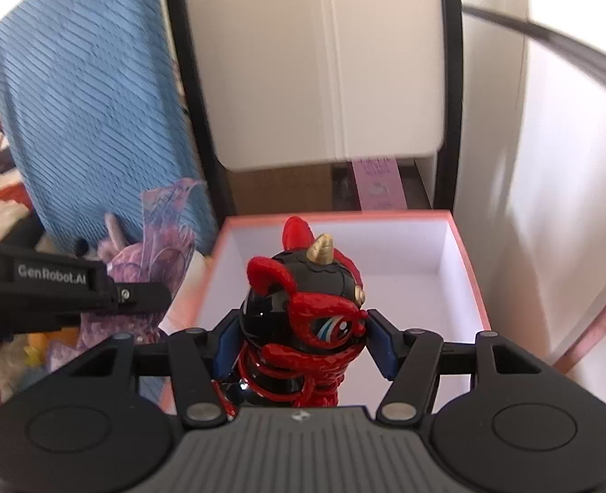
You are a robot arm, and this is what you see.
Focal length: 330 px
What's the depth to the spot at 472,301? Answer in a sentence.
The camera's distance to the spot at 472,301 comes out to 326mm.

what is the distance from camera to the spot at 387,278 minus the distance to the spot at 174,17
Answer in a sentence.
The spot at 387,278 is more remote from the camera than the spot at 174,17 by 158mm.

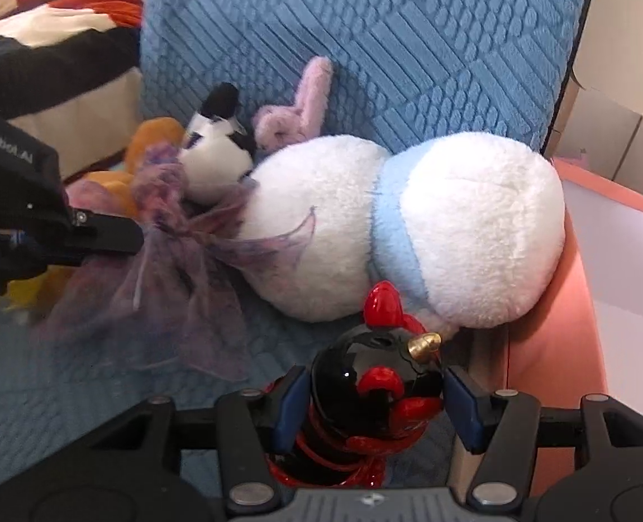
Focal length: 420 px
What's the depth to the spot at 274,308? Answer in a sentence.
The camera's distance to the spot at 274,308 comes out to 268mm.

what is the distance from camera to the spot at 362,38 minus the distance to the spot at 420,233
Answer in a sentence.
The spot at 362,38 is more remote from the camera than the spot at 420,233 by 76mm.

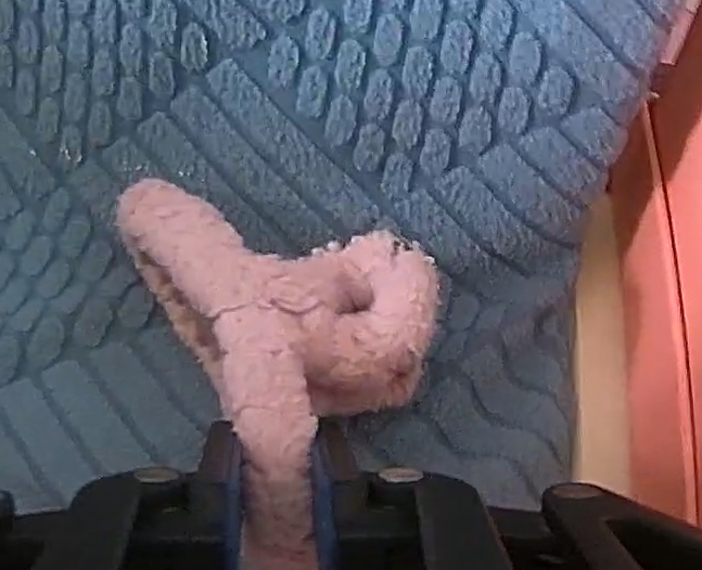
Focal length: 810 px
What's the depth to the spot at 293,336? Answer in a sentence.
The camera's distance to the spot at 293,336 comes out to 137mm.

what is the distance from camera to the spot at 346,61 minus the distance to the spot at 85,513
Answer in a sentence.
The spot at 346,61 is more remote from the camera than the spot at 85,513 by 108mm.

